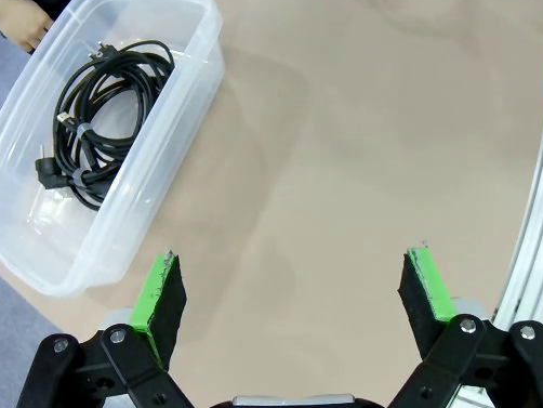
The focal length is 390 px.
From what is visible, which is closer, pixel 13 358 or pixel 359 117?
pixel 359 117

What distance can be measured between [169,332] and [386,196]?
0.315 meters

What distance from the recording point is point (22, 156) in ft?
1.356

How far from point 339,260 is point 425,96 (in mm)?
208

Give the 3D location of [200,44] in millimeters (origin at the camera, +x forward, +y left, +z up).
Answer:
(345, 68, 149)

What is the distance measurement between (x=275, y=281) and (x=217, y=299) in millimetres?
63

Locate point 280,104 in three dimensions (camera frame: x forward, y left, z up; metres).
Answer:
(0.436, -0.010, 0.113)

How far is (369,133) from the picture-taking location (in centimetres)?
41.1

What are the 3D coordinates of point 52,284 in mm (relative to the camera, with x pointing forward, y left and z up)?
(313, 199, -73)

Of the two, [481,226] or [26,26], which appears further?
[26,26]

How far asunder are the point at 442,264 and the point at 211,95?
1.032 ft

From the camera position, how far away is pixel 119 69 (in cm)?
42.9

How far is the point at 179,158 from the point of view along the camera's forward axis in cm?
42.7

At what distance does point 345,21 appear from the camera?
44.8 centimetres

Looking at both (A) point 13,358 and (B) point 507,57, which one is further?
(A) point 13,358

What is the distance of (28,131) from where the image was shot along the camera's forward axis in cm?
41.1

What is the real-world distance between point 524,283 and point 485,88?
284 millimetres

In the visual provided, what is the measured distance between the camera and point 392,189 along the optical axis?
0.393 m

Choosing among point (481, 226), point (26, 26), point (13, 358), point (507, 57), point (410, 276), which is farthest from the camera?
point (13, 358)

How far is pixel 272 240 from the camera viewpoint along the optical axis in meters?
0.404

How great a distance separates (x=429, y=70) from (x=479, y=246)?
209 mm

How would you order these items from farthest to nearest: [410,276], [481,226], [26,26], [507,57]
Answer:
1. [26,26]
2. [507,57]
3. [481,226]
4. [410,276]

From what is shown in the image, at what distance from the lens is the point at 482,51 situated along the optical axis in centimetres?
40.8
